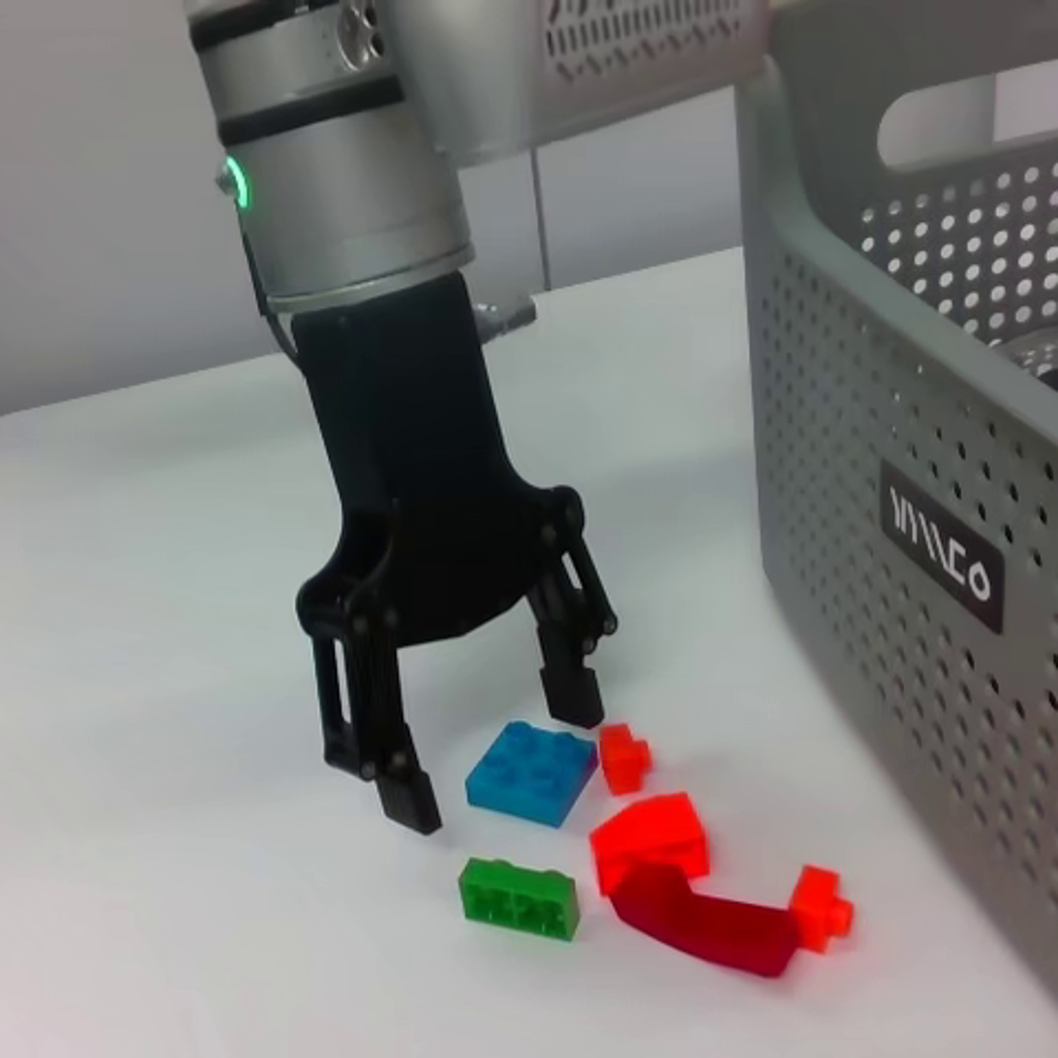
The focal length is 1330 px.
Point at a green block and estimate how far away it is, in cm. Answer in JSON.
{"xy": [514, 898], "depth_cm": 36.7}
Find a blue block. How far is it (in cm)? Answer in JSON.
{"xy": [530, 776], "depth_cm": 41.4}
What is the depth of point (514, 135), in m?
0.299
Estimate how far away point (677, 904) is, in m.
0.360
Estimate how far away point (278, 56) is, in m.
0.309
